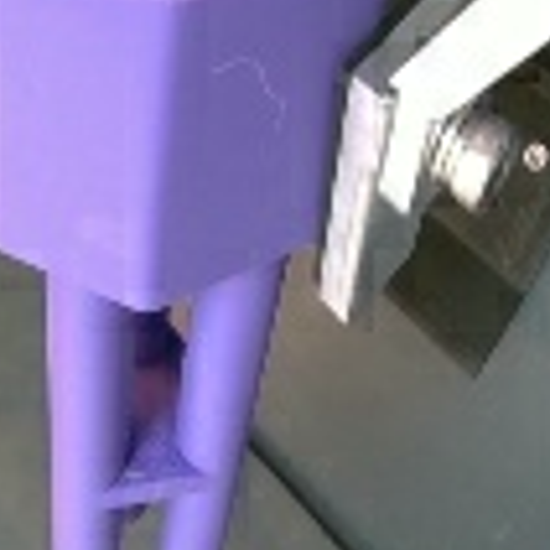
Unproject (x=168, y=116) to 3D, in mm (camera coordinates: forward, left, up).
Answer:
(107, 14, 16)

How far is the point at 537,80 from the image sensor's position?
1.099 ft

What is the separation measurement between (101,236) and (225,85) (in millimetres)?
26

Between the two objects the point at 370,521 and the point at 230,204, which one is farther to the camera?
the point at 370,521

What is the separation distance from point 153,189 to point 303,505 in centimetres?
38.4

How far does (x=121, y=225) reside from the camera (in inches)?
4.60

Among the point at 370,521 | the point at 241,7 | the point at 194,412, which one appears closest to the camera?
the point at 241,7

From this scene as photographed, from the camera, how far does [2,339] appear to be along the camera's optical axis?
1.674 ft

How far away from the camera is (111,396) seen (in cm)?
14.8

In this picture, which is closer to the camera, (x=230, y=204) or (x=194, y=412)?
(x=230, y=204)

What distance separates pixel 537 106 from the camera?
14.98 inches

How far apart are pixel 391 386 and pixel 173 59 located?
0.35 m

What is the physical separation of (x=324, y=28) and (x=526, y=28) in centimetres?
2.9

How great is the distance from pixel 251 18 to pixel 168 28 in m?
0.01

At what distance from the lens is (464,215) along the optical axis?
15.91 inches

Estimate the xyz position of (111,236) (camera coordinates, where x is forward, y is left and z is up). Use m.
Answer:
(0.118, 0.024, 0.004)

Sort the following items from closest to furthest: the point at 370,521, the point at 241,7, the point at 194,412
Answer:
the point at 241,7
the point at 194,412
the point at 370,521

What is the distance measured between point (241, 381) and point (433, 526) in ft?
1.02

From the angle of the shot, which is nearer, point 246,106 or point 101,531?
point 246,106

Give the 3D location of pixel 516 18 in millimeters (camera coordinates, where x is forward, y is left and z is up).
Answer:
(98, -28, 23)

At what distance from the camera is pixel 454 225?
1.337 feet

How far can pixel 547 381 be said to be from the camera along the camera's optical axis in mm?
404

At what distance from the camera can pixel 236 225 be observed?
4.93 inches
